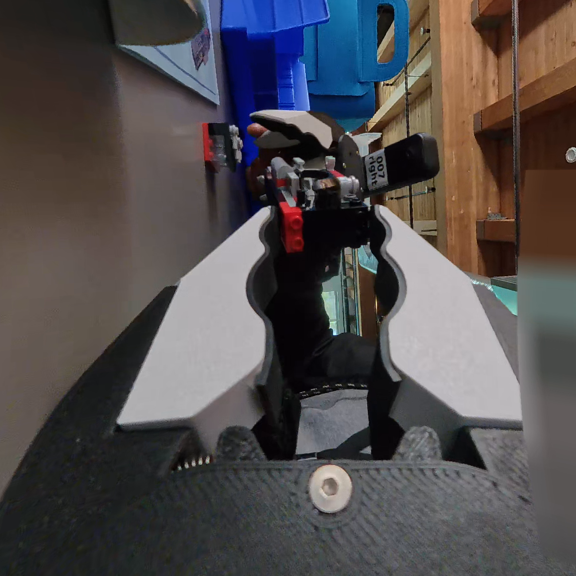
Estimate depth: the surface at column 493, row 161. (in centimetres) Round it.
That's 376 centimetres.
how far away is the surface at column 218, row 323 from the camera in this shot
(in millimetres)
The surface at column 218, row 323 sits about 86 millimetres away.
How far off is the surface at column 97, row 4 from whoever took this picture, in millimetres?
It's about 93 millimetres away.
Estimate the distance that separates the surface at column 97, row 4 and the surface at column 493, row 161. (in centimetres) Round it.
Estimated: 463 centimetres.
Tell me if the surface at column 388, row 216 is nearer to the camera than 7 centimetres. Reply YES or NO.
NO
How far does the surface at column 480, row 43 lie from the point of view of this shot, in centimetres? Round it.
Estimated at 352 centimetres.
